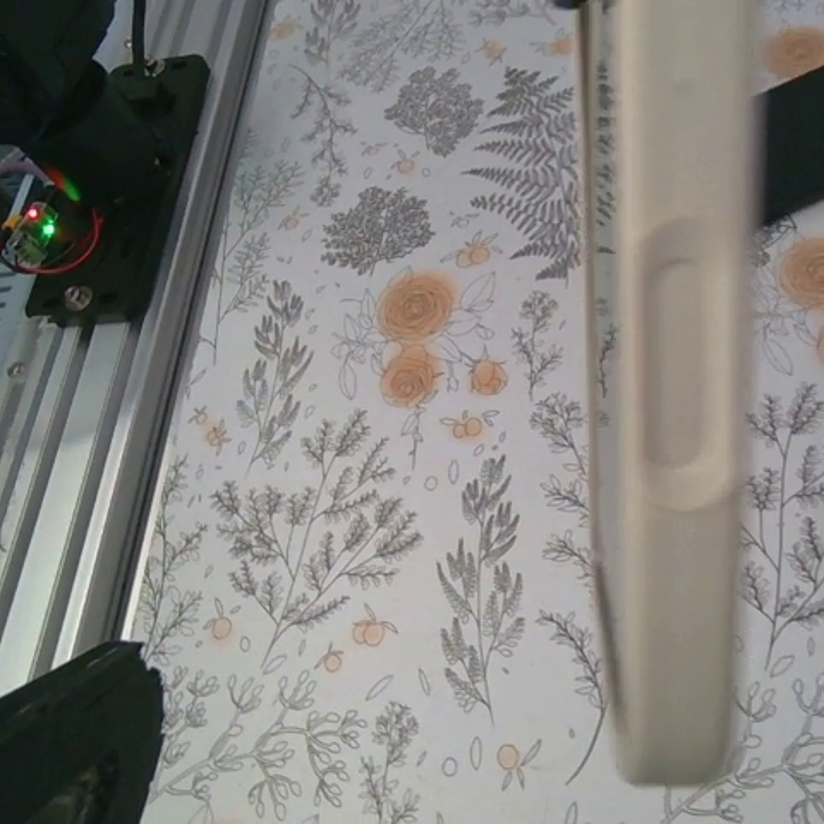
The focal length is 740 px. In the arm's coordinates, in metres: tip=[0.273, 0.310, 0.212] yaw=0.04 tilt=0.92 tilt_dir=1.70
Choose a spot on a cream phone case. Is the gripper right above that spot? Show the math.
Cream phone case: at (666, 430)
Spot straight below the gripper: (584, 754)
Error right in the image ≈ 0.020 m
Error up in the image ≈ 0.017 m
Image right, in the arm's axes = (cos(yaw), sin(yaw)) = (cos(0.04), sin(0.04)) = (0.999, 0.040)
Image up, in the arm's axes = (-sin(yaw), cos(yaw)) = (-0.040, 0.999)
Move = error right · image right + error up · image up = 0.020 · (0.999, 0.040) + 0.017 · (-0.040, 0.999) = (0.019, 0.018) m
Goal = tip + move = (0.273, 0.310) + (0.019, 0.018) = (0.292, 0.328) m
Distance to move = √(0.019² + 0.018²) = 0.026 m
Lined up (within 0.02 m)? 0.026 ≥ 0.02, so no
